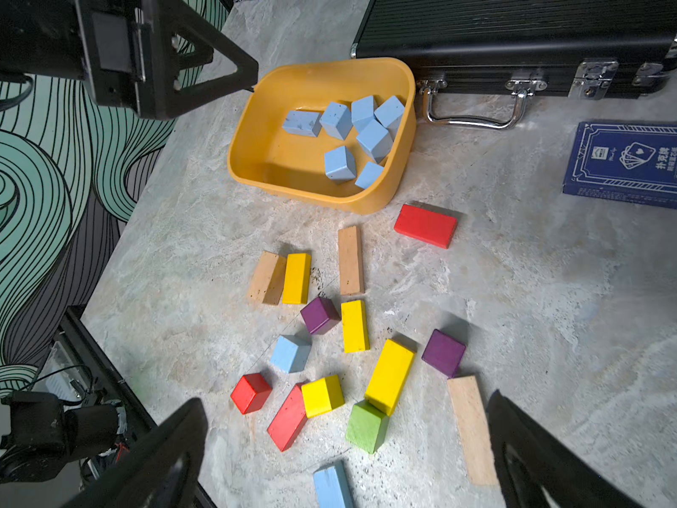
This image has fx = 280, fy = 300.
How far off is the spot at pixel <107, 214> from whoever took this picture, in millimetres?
The depth is 611mm.

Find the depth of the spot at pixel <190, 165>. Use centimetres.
The spot at pixel <190, 165> sits about 52.4cm away.

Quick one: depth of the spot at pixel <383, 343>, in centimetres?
About 30.6cm from the camera.

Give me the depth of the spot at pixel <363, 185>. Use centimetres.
Close to 32.7cm.

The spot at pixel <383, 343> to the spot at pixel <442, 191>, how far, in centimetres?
About 17.0cm apart.

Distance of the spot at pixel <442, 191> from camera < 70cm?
yes

